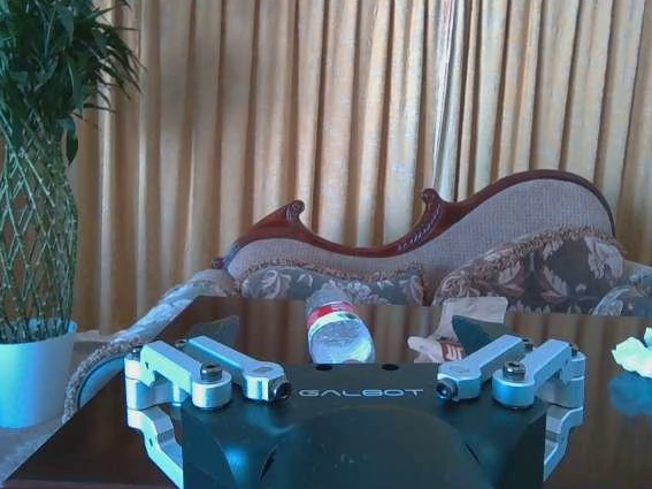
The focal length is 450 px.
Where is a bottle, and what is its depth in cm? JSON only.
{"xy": [337, 330], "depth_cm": 49.2}
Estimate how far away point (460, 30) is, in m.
2.35
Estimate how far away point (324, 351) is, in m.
0.49
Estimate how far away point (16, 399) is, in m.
1.69
